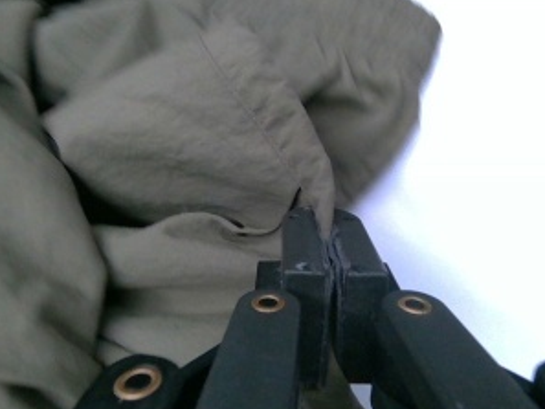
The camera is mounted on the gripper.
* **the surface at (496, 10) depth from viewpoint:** 228 mm
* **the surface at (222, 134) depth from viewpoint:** 139 mm
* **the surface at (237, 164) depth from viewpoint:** 140 mm
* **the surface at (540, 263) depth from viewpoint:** 157 mm
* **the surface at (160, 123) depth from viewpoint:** 140 mm
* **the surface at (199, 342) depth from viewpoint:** 151 mm
